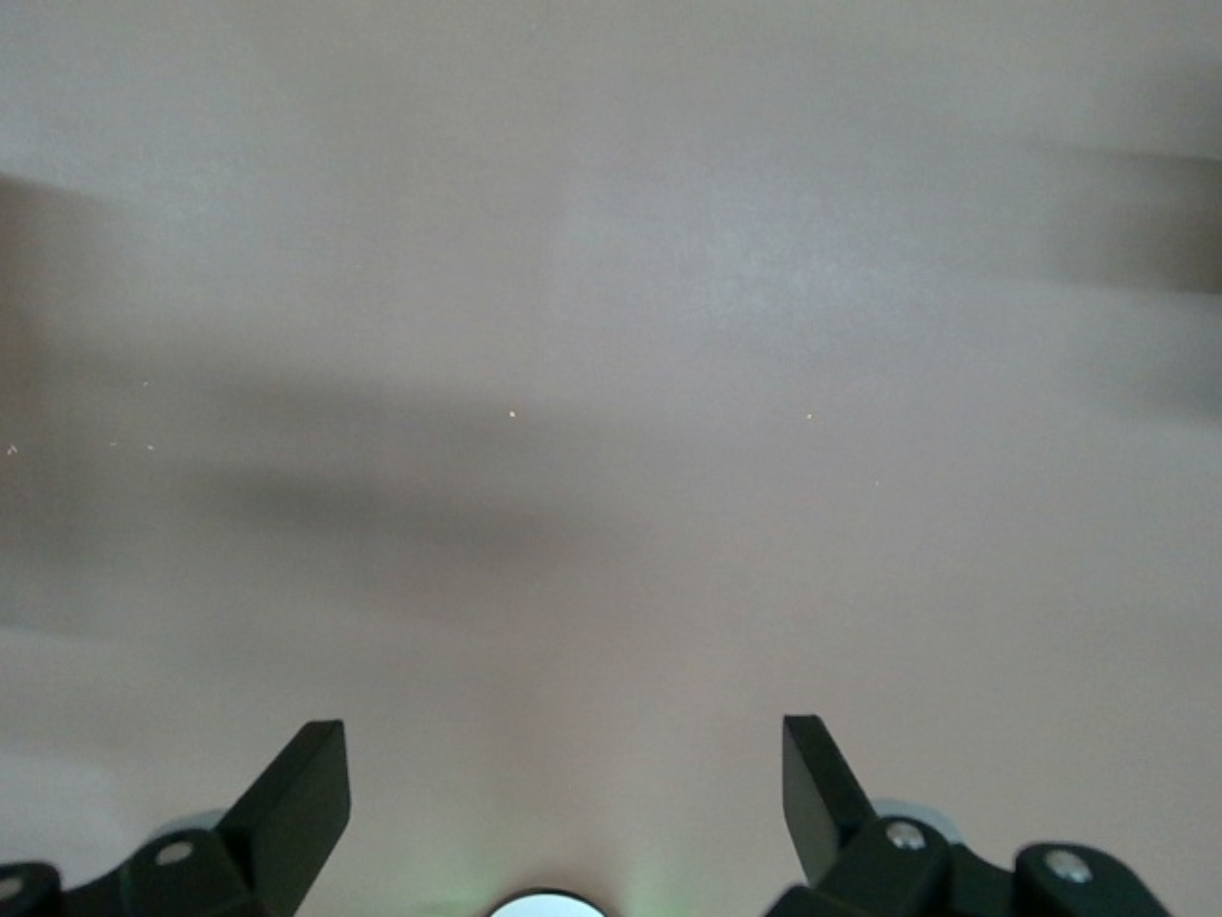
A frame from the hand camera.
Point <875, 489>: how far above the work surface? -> about 0.0 centimetres
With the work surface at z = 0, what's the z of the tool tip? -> about 46.5 centimetres
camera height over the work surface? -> about 61.3 centimetres
